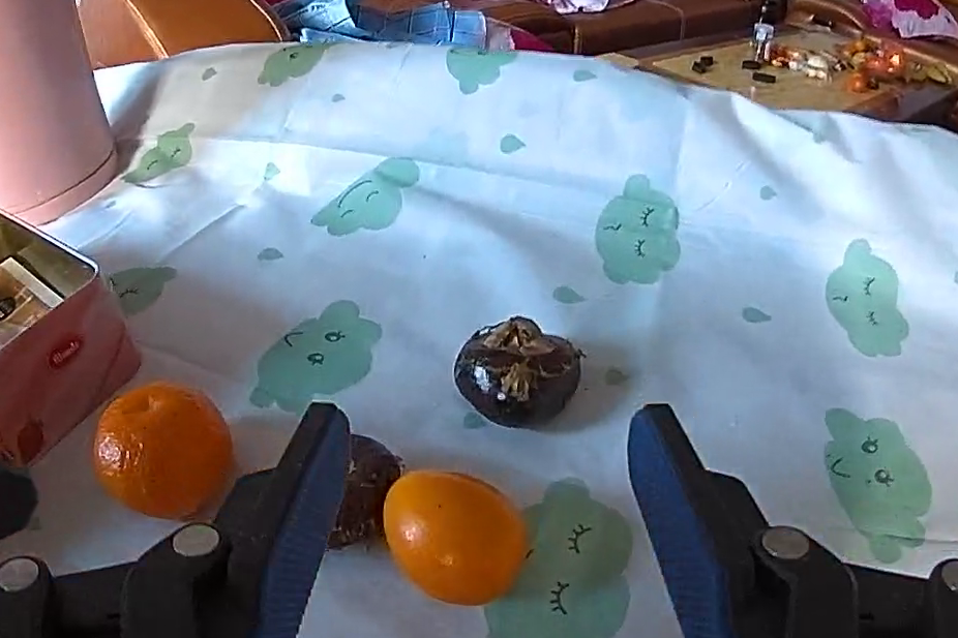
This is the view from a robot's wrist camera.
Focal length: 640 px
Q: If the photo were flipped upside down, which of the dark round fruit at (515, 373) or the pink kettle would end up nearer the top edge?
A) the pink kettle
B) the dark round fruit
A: B)
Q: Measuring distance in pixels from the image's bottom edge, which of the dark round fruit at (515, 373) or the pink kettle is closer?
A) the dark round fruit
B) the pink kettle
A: A)
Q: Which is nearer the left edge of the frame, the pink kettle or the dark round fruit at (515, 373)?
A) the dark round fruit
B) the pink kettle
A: B)
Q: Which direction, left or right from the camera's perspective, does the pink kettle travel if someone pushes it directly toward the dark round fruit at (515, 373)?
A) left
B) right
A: B)
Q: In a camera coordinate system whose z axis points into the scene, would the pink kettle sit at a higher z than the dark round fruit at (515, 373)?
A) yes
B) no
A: A)
